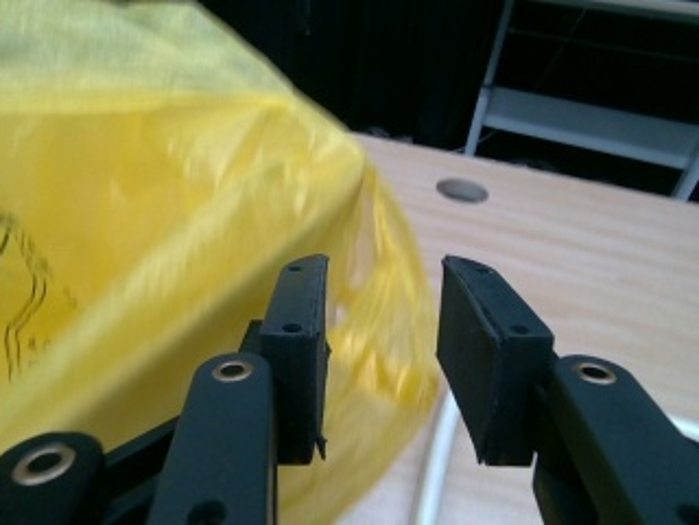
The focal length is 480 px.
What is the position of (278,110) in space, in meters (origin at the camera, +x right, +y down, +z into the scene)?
(-0.024, -0.052, 0.163)

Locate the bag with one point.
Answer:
(97,272)

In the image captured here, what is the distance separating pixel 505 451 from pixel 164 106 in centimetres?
15.1

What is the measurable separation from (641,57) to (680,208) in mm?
1471

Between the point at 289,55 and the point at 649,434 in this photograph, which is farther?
the point at 289,55

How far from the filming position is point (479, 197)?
44.2cm

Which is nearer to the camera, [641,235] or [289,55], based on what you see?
[641,235]

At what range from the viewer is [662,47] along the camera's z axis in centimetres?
156.5

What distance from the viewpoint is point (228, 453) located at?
51mm

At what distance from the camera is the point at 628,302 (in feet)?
1.096

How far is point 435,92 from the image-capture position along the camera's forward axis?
6.315 ft

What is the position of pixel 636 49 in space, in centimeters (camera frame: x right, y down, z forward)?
(96.7, -71.8, 160.1)

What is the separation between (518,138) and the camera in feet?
6.549

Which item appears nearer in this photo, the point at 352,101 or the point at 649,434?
the point at 649,434

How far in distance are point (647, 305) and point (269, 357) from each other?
1.131ft

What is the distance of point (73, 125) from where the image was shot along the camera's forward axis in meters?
0.154

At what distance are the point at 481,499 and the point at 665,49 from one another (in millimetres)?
1853

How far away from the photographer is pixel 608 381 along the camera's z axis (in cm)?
6.5
